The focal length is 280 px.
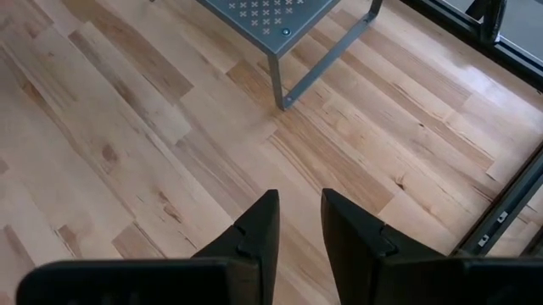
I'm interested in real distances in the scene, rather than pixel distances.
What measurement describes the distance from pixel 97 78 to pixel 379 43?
17.13 inches

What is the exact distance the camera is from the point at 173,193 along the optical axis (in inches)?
14.41

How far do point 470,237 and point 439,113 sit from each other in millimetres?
161

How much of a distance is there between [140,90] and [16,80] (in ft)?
0.690

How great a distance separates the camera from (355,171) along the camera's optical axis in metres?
0.358

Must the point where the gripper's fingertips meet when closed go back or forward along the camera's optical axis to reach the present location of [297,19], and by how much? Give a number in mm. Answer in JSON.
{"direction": "forward", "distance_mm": 156}

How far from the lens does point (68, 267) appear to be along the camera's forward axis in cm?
3.5

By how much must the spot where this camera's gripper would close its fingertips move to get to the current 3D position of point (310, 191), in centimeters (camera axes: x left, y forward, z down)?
(-3.3, 24.6, 2.9)

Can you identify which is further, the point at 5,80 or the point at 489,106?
the point at 5,80

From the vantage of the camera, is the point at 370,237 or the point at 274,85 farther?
the point at 274,85

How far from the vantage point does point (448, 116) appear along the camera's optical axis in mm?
368

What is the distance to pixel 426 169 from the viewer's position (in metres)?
0.351

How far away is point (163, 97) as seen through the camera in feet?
1.337

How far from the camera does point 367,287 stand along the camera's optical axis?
0.064 m

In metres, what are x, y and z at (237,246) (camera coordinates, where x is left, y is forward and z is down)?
(0.009, 0.062, 0.021)

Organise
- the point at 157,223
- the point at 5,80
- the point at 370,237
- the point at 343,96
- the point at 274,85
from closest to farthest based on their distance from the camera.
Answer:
the point at 370,237 < the point at 274,85 < the point at 157,223 < the point at 343,96 < the point at 5,80

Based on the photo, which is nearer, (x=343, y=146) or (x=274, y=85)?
(x=274, y=85)

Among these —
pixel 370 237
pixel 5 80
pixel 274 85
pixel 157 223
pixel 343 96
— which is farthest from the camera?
pixel 5 80

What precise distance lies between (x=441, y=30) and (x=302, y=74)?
0.712 feet

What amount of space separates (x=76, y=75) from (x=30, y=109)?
0.275ft

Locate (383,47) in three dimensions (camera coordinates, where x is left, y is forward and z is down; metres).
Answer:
(-0.157, 0.404, -0.158)

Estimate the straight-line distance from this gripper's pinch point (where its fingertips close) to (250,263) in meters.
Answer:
0.059

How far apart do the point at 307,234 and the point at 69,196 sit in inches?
12.92

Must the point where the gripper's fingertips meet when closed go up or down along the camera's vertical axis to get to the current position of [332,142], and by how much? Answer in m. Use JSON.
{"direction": "up", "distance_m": 0.034}

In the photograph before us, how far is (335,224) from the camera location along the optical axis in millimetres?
84

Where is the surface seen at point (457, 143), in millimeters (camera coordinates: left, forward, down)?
(-236, 357, -14)

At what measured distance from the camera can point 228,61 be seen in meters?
0.417
